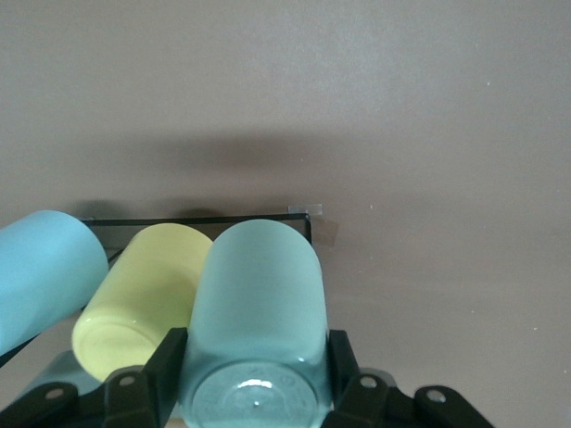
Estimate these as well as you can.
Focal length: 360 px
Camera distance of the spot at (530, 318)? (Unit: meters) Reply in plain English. In this image, the depth of the spot at (530, 318) is roughly 0.354 m.
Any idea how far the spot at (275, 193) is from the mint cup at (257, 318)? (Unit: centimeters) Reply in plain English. The 3D distance between the spot at (275, 193) and the mint cup at (257, 318) comes to 19.2 cm.
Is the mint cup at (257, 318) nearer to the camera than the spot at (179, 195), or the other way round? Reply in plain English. From the camera's viewpoint, the closer of the spot at (179, 195) and the mint cup at (257, 318) is the mint cup at (257, 318).
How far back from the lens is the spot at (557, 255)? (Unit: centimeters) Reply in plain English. From where the picture was taken, the spot at (557, 255) is about 33.3 cm away.
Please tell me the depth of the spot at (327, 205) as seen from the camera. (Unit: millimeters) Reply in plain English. The distance from the camera to the spot at (327, 205) is 323 mm.
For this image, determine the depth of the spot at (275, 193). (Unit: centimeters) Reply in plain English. The spot at (275, 193) has a depth from the camera of 32.0 cm.
